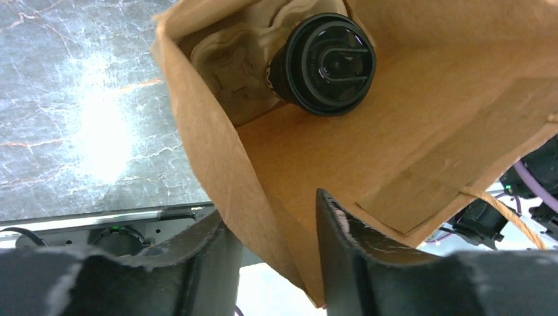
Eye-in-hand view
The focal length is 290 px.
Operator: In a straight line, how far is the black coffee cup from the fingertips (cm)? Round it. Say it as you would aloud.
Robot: ten centimetres
